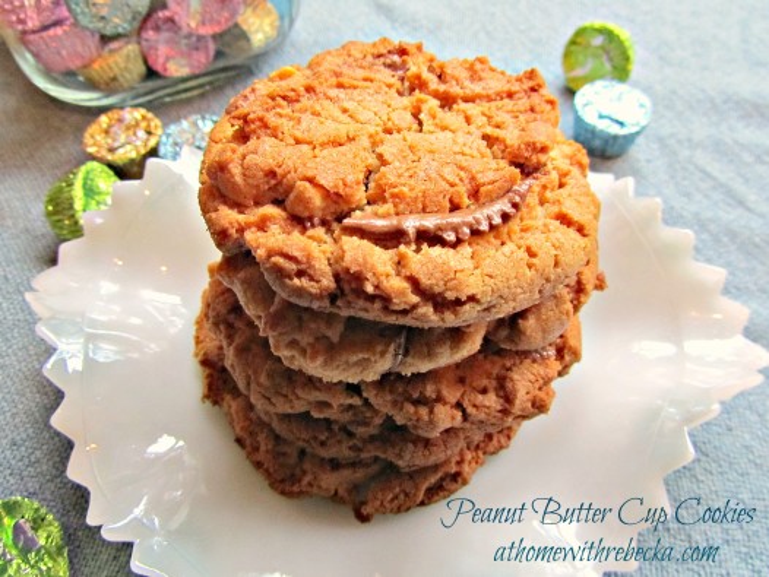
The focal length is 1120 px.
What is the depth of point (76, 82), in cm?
39.5
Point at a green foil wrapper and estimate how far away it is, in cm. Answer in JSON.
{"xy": [78, 197], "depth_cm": 34.8}
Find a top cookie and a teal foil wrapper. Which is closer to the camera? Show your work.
Top cookie: pixel (399, 186), depth ≈ 26.8 cm
Teal foil wrapper: pixel (610, 117), depth ≈ 39.3 cm
Compare the depths: 26.8 < 39.3
Closer: top cookie
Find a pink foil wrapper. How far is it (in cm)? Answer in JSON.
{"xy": [63, 47], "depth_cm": 37.9}
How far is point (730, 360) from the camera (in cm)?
31.3
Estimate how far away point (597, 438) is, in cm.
30.3
